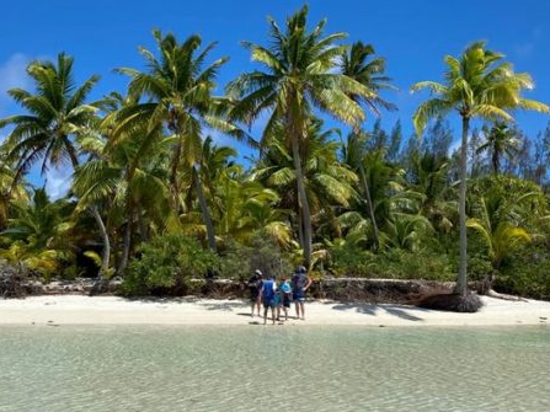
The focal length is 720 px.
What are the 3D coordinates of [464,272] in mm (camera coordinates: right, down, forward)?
(6499, 2279, 25369)

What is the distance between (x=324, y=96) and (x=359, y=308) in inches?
303

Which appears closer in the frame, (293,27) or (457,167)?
(293,27)

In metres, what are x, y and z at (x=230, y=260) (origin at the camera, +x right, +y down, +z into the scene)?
(-1.62, 1.96, 26.19)

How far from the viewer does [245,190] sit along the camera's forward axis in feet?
103

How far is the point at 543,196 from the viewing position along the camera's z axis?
38.5m

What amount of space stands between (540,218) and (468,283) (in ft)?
29.3

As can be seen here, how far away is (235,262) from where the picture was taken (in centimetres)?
2595

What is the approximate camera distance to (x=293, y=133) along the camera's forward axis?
2691 centimetres

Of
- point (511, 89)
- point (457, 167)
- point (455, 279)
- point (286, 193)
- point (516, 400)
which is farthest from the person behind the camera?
point (457, 167)

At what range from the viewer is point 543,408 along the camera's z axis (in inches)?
386

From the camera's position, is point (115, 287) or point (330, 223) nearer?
point (115, 287)

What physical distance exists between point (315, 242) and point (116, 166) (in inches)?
460

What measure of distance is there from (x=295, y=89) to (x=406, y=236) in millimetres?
11987

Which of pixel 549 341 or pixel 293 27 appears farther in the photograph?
pixel 293 27

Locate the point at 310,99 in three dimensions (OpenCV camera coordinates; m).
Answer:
(1.32, -4.01, 27.02)

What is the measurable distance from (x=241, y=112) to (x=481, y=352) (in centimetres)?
1466

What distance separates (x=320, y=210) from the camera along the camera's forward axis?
35.3 metres

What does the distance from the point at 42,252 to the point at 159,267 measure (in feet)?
27.5

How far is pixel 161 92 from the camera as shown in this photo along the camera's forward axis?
27.3m

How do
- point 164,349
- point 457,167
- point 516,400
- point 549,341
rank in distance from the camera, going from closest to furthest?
1. point 516,400
2. point 164,349
3. point 549,341
4. point 457,167

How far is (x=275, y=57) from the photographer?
2696cm

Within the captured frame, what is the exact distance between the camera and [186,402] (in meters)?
9.57
